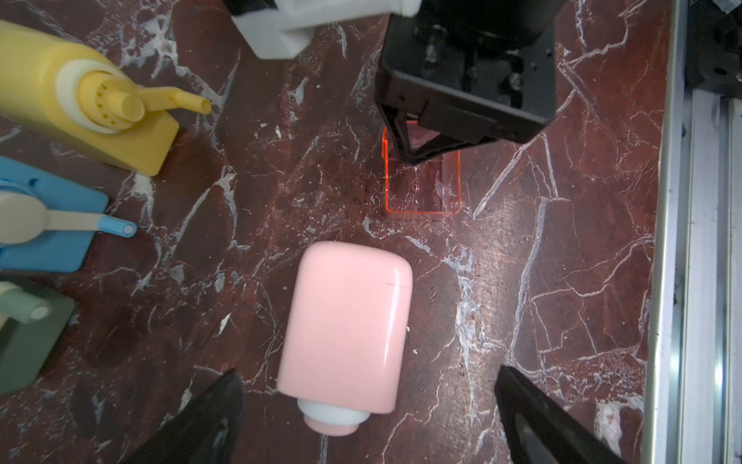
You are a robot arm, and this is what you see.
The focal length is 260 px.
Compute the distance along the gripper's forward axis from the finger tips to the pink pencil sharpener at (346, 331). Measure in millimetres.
I'd say 19 millimetres.
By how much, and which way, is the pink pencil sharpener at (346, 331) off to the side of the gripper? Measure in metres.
Something like 0.010 metres left.
